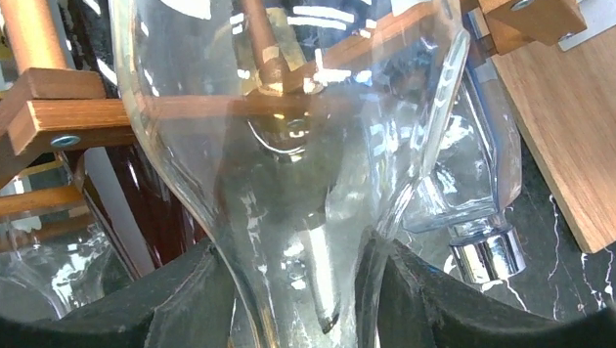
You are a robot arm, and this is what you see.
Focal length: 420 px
**Question:** What's the camera depth reading for the spot at x=276, y=43?
**Answer:** 98 millimetres

**Question:** Estimate depth: the spot at x=240, y=30.
**Answer:** 97 millimetres

**Question:** How far away from the viewer does the spot at x=154, y=326 sit?
**Answer:** 66 millimetres

**Question:** Which is the far one, the spot at x=156, y=338 or the spot at x=479, y=149?
**Answer:** The spot at x=479, y=149

